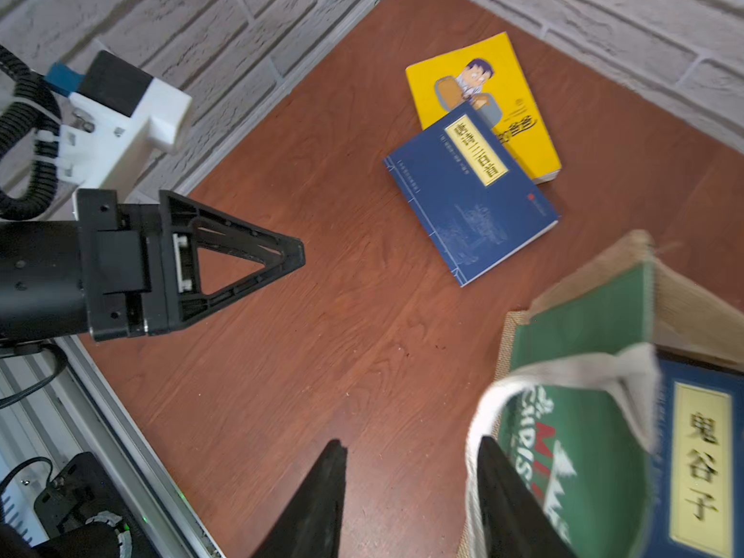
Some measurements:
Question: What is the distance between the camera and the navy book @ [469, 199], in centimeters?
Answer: Somewhere near 38.3 cm.

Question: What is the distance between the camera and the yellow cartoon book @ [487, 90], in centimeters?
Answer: Somewhere near 42.9 cm.

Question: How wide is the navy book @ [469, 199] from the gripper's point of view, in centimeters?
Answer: That'd be about 13.0 cm.

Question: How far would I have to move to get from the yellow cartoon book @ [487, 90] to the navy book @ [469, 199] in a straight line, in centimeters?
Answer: Around 15.5 cm, point to point.

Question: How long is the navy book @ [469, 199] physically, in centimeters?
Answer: around 18.3 cm

